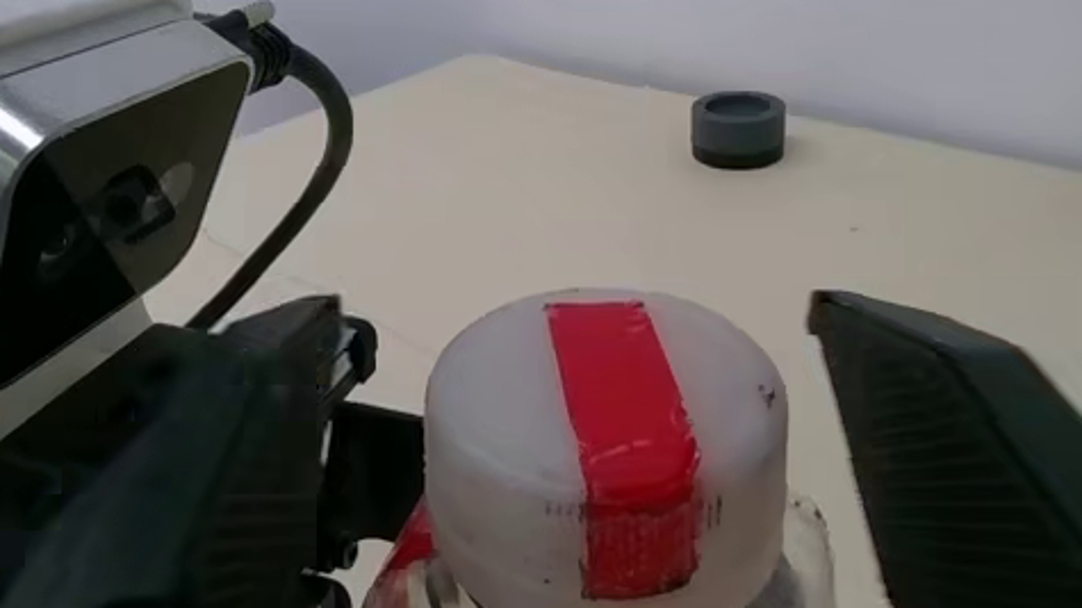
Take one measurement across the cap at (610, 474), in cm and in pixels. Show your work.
Physical size ~ 3.5 cm
Endpoints: (427, 474), (784, 474)
Apparent size = 784 - 427 = 357 px
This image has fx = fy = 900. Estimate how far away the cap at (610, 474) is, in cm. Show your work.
Depth = focal length * physical size / apparent size = 900 * 3.5 / 357 = 8.8 cm
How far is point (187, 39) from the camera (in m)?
0.120
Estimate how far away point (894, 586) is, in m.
0.081
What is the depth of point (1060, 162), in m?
0.563
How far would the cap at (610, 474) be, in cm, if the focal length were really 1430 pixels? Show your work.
Depth = focal length * physical size / apparent size = 1430 * 3.5 / 357 = 14.0 cm
